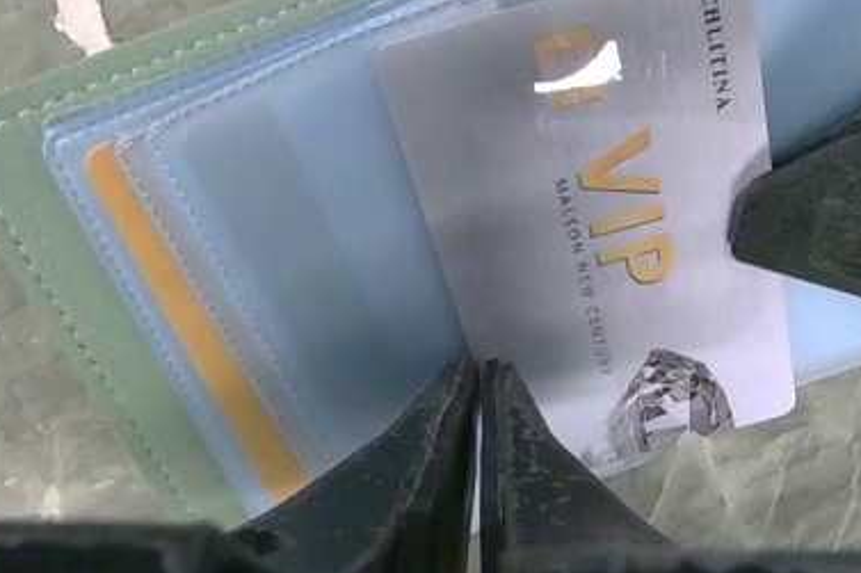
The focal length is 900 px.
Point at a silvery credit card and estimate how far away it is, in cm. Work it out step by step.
Location: (578, 131)
Edge pixels: (443, 272), (739, 187)
Apparent size = √((739 − 443)² + (272 − 187)²) = 308 px
Physical size ≈ 5.1 cm
Depth = focal length × physical size / apparent size = 900 × 5.1 / 308 = 14.9 cm
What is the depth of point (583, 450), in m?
0.17
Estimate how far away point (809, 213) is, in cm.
13.3
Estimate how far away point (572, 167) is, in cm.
14.0
